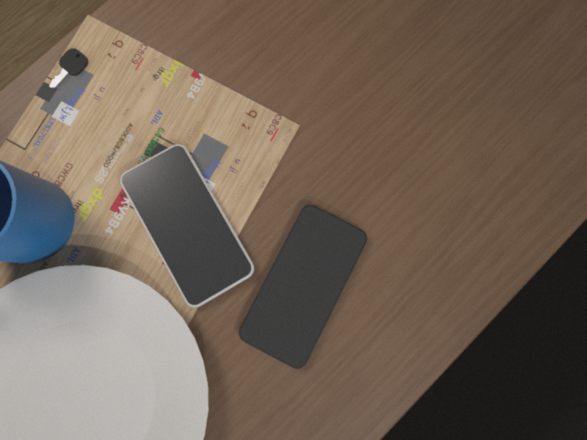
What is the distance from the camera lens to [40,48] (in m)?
1.248

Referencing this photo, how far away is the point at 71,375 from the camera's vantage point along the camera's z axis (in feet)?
1.390

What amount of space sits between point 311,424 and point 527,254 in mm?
270

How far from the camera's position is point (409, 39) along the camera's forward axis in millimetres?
481

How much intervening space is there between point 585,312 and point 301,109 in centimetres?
67.7

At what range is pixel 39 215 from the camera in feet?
1.264

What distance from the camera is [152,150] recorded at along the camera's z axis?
45.9 cm

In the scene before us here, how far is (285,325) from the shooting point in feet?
1.413

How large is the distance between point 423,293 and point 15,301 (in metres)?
0.387

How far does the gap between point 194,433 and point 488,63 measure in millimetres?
469

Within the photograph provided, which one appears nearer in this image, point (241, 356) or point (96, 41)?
point (241, 356)

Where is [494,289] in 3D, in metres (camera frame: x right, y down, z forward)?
(0.199, 0.068, 0.446)

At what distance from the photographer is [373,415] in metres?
0.428

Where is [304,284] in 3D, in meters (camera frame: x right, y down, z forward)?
(0.011, 0.063, 0.436)

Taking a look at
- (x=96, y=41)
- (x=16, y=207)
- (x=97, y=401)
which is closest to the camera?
(x=16, y=207)

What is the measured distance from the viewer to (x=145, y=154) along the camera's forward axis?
458 mm

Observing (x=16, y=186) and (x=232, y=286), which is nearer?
(x=16, y=186)

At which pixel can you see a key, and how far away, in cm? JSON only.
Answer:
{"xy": [70, 65], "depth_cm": 46.6}
